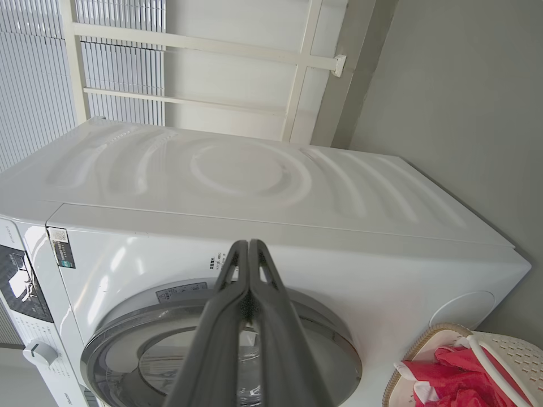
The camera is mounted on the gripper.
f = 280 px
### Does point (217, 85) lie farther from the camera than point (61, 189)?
yes

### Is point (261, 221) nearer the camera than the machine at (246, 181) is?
yes

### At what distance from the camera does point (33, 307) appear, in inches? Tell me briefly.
It's roughly 15.6 in from the lens.

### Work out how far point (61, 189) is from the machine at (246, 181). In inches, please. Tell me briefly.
Best guess: 10.7 in.

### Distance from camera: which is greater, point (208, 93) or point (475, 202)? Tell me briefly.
Point (208, 93) is farther.

